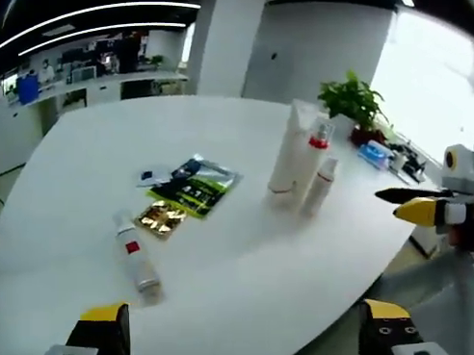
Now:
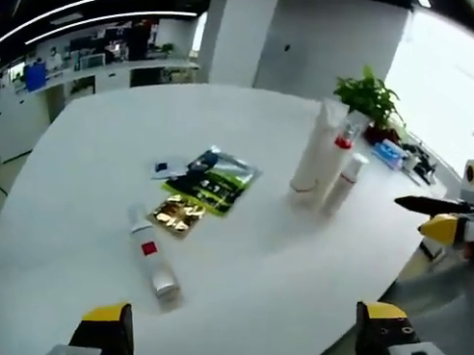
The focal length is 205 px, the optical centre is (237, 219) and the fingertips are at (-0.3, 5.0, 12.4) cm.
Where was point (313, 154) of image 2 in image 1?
[288, 156]
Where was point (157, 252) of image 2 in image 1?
[139, 250]
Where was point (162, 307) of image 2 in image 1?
[144, 301]
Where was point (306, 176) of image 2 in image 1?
[283, 177]
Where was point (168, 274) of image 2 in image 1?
[149, 271]
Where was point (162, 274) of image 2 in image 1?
[143, 271]
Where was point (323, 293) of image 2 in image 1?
[304, 289]
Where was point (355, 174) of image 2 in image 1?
[332, 172]
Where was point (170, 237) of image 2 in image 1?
[154, 239]
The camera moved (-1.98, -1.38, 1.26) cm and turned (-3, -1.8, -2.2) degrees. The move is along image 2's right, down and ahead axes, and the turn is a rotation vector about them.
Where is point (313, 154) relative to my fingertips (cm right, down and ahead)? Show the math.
Match in image 1: (288, 156)
Lens distortion: too large to triangulate
Depth: about 26.8 cm
Right of the camera: about 10.8 cm
Down from the camera: about -9.2 cm
Offset = (right, down, depth) - fingertips = (10.8, -9.2, 26.8) - (-0.3, 5.0, 12.4) = (11.1, -14.2, 14.4) cm
If I closed now, would that point be between the fingertips? no
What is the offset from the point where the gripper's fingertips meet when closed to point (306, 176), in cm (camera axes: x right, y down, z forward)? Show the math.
Match in image 1: (283, 177)
Lens distortion: too large to triangulate
Depth: about 29.8 cm
Right of the camera: about 10.6 cm
Down from the camera: about -6.6 cm
Offset = (right, down, depth) - fingertips = (10.6, -6.6, 29.8) - (-0.3, 5.0, 12.4) = (10.9, -11.6, 17.4) cm
If I closed now, would that point be between the fingertips? no
